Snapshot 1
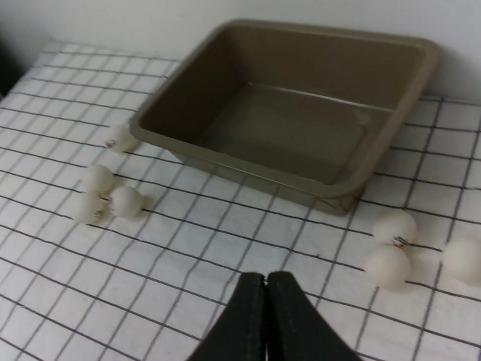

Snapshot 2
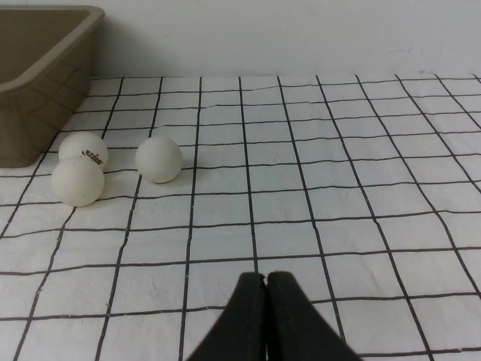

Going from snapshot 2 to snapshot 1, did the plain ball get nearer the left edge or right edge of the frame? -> Right edge
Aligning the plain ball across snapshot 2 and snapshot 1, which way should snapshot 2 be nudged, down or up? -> Down
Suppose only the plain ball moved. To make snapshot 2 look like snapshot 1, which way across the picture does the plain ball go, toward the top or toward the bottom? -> Toward the bottom
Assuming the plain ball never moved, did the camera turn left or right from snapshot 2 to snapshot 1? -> Left
